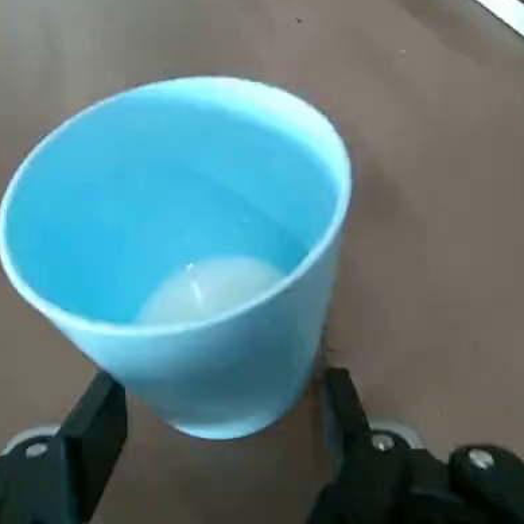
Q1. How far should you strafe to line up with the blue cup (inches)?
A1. left by 0.6

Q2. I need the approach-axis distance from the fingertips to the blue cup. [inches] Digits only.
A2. 0.6

